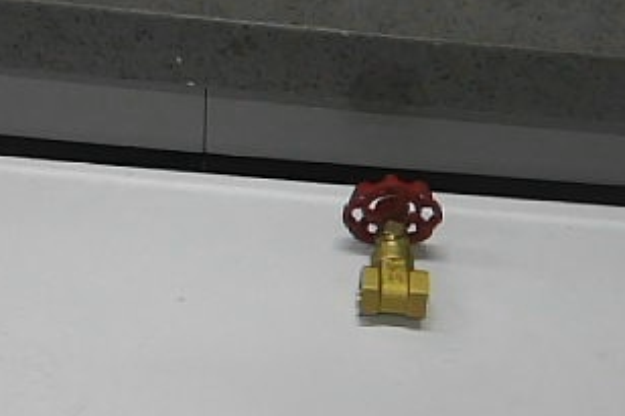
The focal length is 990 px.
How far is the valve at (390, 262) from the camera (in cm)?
53.1
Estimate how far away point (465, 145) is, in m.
0.58
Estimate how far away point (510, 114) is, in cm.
56.0
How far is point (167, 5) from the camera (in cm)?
53.4
